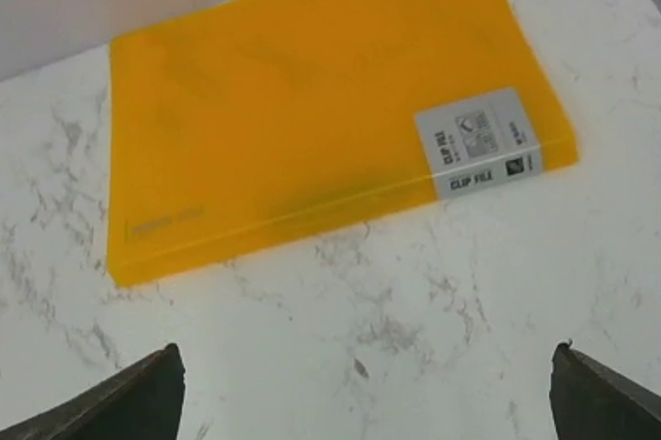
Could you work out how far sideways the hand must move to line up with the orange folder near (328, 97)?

3 centimetres to the left

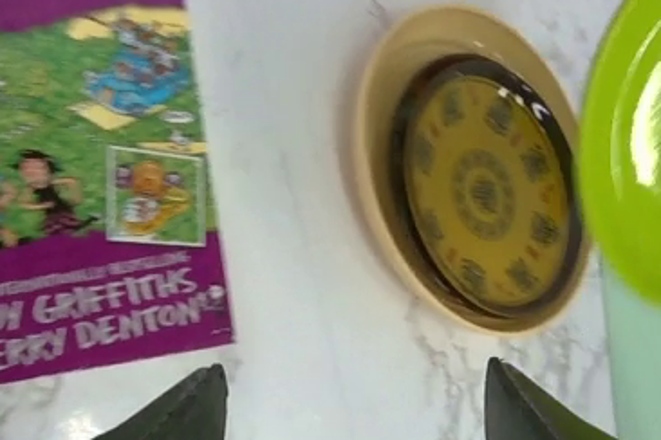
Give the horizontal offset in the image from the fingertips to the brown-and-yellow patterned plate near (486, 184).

8 centimetres to the right

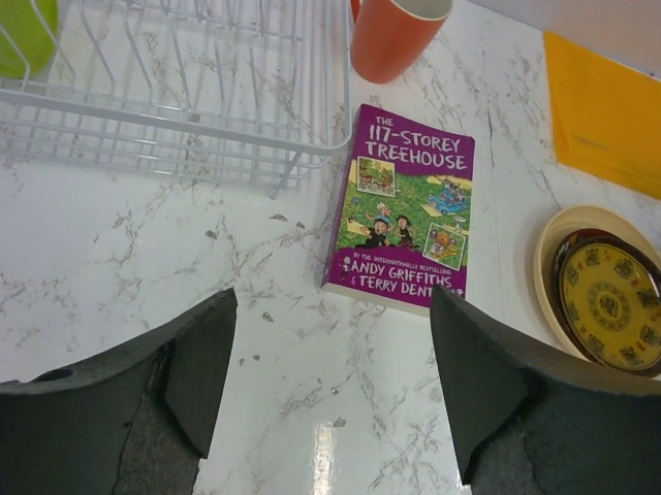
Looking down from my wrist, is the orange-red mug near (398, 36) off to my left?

no

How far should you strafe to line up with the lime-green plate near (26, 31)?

24 centimetres to the left

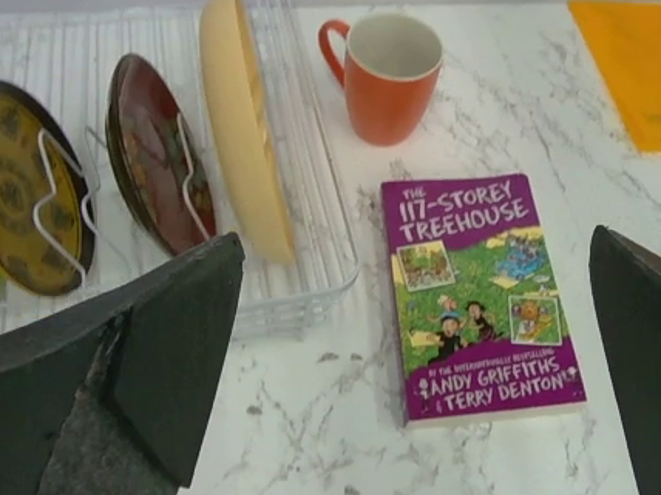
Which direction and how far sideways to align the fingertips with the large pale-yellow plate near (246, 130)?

9 centimetres to the left

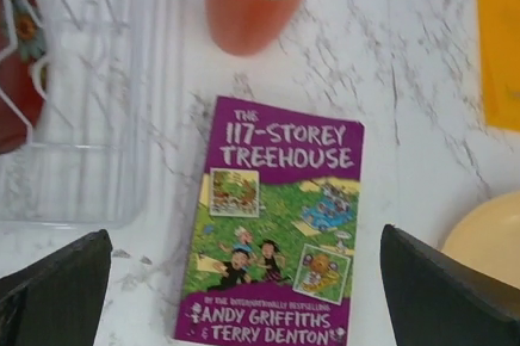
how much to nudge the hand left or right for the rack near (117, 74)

11 centimetres to the left

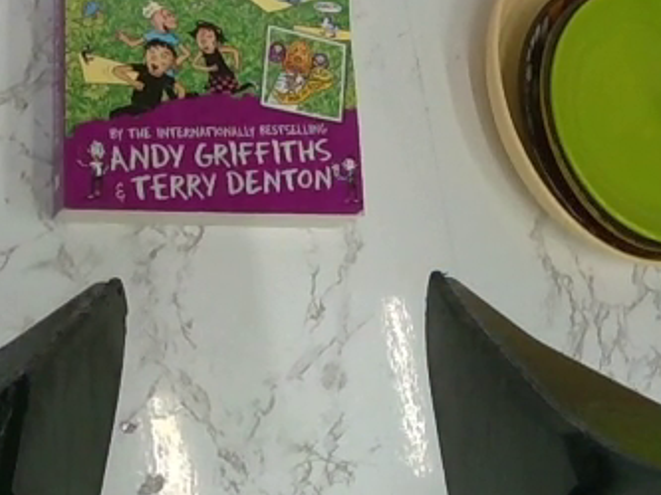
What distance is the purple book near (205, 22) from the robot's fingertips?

21 centimetres

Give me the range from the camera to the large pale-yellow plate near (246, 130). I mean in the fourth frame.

34 centimetres

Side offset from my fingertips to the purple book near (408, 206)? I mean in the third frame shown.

7 centimetres to the right

